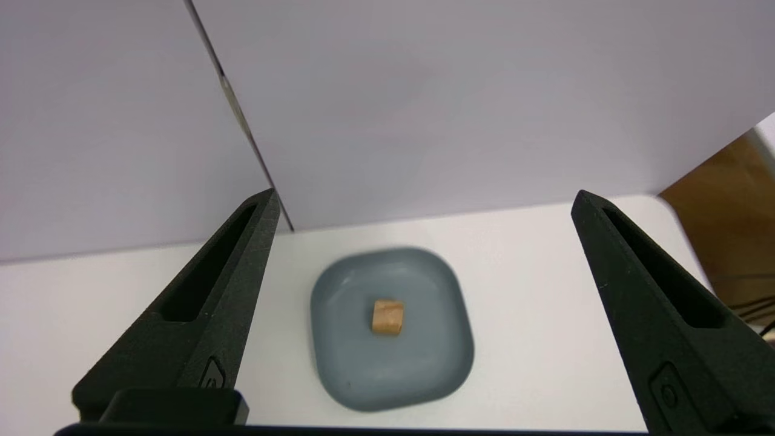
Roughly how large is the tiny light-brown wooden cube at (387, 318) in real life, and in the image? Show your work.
Real span ≈ 2.9 cm
Edge pixels: (386, 333), (389, 300)
Span in the image = √((389 - 386)² + (333 - 300)²) = 33 px
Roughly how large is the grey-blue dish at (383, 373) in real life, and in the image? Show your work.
Real span ≈ 13.9 cm
Edge pixels: (313, 341), (466, 316)
Span in the image = √((466 - 313)² + (341 - 316)²) = 155 px
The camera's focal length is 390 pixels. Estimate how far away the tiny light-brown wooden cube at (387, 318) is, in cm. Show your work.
Distance from the camera = focal length · real span / span in the image = 390 · 2.9 / 33 = 34.3 cm
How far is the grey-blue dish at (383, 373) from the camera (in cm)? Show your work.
Distance from the camera = focal length · real span / span in the image = 390 · 13.9 / 155 = 35.0 cm
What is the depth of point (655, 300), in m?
0.078
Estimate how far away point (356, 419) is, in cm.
33.0
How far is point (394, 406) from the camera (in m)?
0.336
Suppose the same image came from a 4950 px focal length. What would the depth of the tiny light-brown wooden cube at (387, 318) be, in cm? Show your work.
Distance from the camera = focal length · real span / span in the image = 4950 · 2.9 / 33 = 435.0 cm
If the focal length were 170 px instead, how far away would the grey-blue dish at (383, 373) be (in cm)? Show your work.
Distance from the camera = focal length · real span / span in the image = 170 · 13.9 / 155 = 15.2 cm
